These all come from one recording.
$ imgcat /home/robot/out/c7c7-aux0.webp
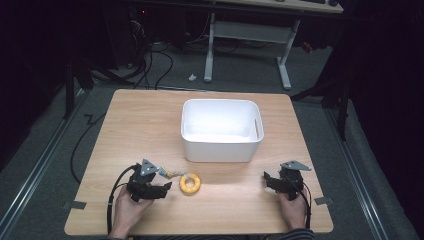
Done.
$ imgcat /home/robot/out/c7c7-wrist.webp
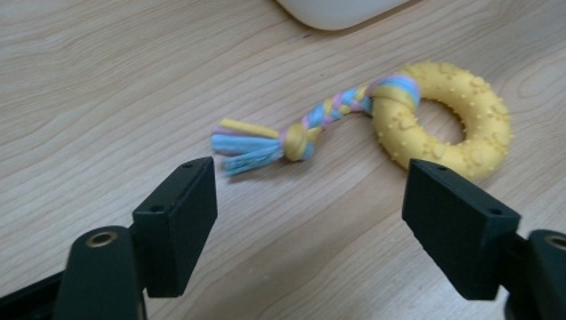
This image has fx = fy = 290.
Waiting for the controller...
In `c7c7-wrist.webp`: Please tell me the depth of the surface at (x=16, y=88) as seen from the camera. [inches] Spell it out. six inches
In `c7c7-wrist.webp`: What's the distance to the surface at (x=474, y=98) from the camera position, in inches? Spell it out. six inches
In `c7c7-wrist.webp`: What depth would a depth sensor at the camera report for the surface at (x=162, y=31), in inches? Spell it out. seven inches
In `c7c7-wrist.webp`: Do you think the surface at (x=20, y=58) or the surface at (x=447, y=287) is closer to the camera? the surface at (x=447, y=287)
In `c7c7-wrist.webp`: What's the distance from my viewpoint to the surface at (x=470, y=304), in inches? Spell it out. five inches
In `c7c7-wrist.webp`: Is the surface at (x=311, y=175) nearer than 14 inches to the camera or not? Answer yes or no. yes
